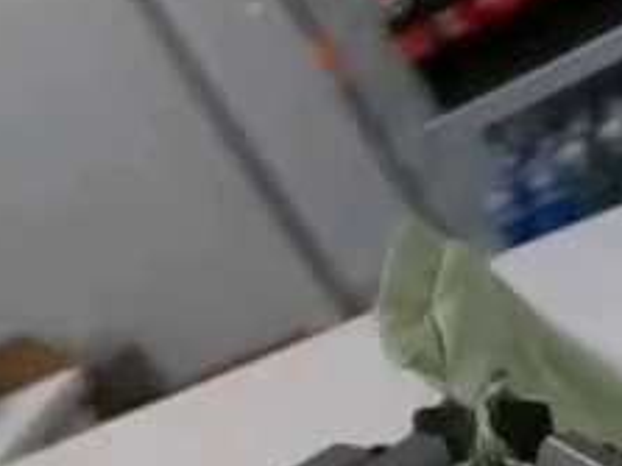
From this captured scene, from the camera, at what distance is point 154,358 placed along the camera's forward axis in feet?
8.687

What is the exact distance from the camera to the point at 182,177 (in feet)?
7.684

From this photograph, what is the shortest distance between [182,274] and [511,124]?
46.05 inches

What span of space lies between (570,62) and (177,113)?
1.224 meters

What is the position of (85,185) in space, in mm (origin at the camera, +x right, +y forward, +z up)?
(-567, 2437, 124)

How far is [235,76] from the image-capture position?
2166mm

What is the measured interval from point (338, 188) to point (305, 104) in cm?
22.0

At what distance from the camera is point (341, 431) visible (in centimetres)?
59.3

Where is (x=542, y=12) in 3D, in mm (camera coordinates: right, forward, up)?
(331, 1269, 313)

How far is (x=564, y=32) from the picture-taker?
4.159 ft

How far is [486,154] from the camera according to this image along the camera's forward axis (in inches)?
59.80

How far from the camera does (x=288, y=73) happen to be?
2.125 metres

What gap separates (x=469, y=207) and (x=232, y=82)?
0.905 metres

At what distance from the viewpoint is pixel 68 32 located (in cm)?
224.4

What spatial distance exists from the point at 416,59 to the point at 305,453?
865mm

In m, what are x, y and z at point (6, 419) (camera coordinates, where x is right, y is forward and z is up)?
(-0.340, 1.102, -0.211)

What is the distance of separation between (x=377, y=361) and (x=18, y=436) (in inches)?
21.08

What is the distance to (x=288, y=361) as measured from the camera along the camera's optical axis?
73.9 cm
